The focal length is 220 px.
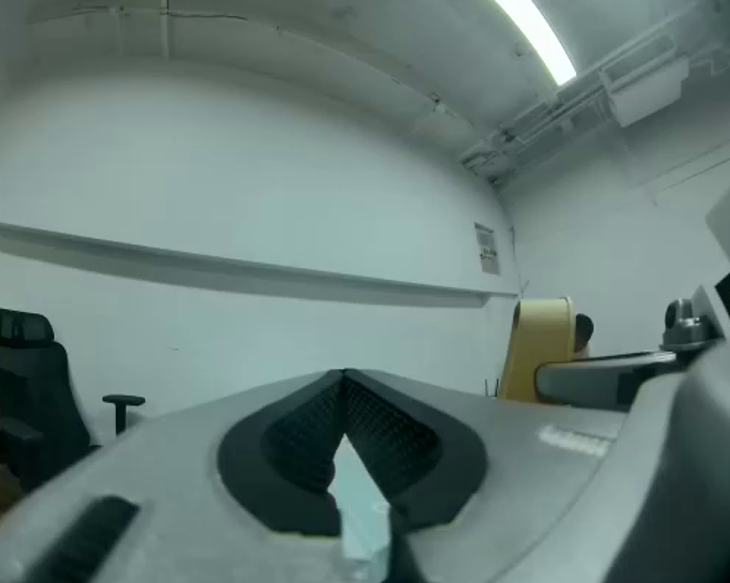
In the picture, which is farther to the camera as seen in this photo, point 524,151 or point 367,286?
point 524,151

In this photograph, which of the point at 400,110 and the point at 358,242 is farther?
the point at 400,110

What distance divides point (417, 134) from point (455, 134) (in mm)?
430

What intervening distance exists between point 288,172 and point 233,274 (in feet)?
2.467

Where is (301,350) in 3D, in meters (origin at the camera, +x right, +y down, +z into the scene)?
(-0.388, 0.376, 1.325)

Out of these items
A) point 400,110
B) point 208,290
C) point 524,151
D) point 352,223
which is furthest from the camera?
point 524,151

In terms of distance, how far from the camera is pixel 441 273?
1.870 metres

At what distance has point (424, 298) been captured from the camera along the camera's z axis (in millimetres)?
1938

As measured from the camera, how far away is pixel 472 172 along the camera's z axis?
2.582 meters

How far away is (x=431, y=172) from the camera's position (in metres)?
2.064

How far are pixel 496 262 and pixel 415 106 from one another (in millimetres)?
1909

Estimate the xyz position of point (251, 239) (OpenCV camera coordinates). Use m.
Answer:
(-0.625, -0.282, 1.094)

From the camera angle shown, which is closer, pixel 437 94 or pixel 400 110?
pixel 437 94

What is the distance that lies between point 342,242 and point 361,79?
1.459m

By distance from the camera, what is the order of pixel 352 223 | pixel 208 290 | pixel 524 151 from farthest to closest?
pixel 524 151 > pixel 352 223 > pixel 208 290

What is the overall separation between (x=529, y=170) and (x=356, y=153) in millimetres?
2514

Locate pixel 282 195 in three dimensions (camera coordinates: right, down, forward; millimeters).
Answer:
(-504, -592, 1217)

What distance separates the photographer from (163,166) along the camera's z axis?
83.5 centimetres

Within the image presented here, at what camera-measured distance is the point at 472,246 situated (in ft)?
7.233

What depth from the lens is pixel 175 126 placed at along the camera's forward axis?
860 mm

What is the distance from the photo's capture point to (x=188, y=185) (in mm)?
917

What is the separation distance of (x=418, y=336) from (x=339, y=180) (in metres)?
1.374

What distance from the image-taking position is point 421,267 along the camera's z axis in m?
1.740
